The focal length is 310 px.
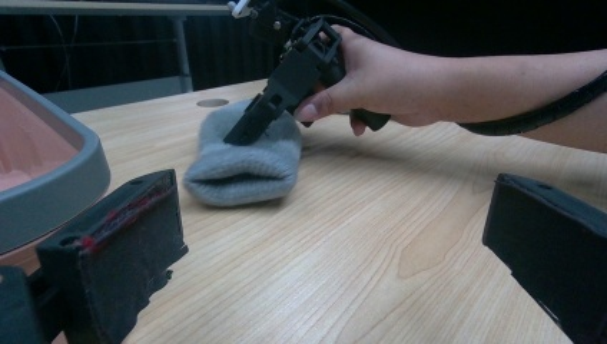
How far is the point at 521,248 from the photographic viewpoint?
0.076 meters

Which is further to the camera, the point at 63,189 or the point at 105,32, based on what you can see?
the point at 105,32

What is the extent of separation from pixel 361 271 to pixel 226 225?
0.096 m

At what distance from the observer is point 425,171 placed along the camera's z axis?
0.961 ft

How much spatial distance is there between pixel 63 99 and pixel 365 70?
1.609m

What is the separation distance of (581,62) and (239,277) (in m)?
0.268

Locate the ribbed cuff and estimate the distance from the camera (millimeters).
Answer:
[239, 175], 229 millimeters

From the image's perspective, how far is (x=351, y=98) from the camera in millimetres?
260

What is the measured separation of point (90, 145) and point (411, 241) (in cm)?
18.3

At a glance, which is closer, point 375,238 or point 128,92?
point 375,238

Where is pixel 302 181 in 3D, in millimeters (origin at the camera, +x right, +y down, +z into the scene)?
(-1, 8, 273)

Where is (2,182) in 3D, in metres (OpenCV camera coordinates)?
(-0.250, 0.009, 0.256)

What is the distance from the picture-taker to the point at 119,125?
1.298 ft

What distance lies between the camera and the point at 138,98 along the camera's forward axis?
5.184 ft

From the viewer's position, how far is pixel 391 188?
10.45 inches

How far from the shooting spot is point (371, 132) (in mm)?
386

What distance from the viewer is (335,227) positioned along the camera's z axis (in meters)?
0.216

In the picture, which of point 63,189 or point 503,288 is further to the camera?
point 503,288
